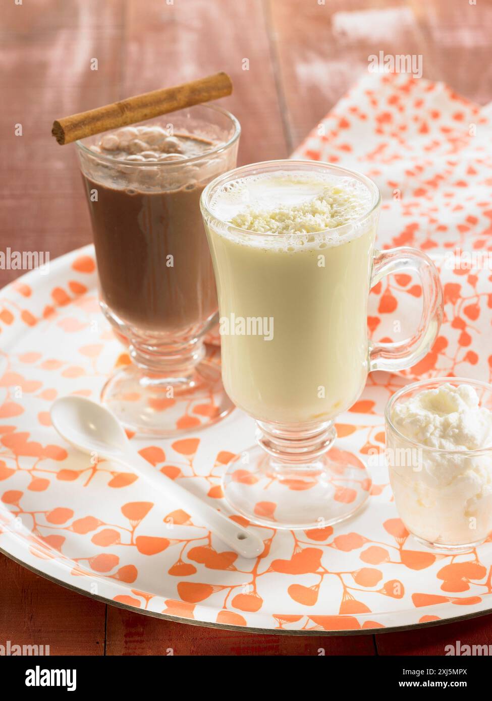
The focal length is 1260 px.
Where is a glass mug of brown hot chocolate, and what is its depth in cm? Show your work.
Location: (161, 264)
Edges: (158, 118), (163, 435)
Size in pixels = sqrt((163 - 158)^2 + (435 - 118)^2) = 317 px
Real size: about 15.1 cm
Depth = focal length * real size / size in pixels = 1260 * 15.1 / 317 = 60.0 cm
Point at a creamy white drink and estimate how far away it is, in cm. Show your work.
Location: (292, 291)
Edges: (290, 172), (294, 422)
Size in pixels = sqrt((294 - 290)^2 + (422 - 172)^2) = 250 px
Real size: about 10.4 cm
Depth = focal length * real size / size in pixels = 1260 * 10.4 / 250 = 52.4 cm
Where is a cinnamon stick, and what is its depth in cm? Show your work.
Location: (141, 108)
Edges: (53, 133), (231, 82)
Size in pixels = sqrt((231 - 53)^2 + (133 - 82)^2) = 185 px
Real size: about 8.5 cm
Depth = focal length * real size / size in pixels = 1260 * 8.5 / 185 = 57.9 cm
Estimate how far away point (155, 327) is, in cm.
61.1
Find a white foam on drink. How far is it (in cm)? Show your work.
Location: (291, 206)
Edges: (210, 208), (373, 203)
Size in pixels = sqrt((373 - 210)^2 + (208 - 203)^2) = 163 px
Real size: about 6.7 cm
Depth = focal length * real size / size in pixels = 1260 * 6.7 / 163 = 51.8 cm
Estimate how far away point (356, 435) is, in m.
0.60
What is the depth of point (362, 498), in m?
0.56
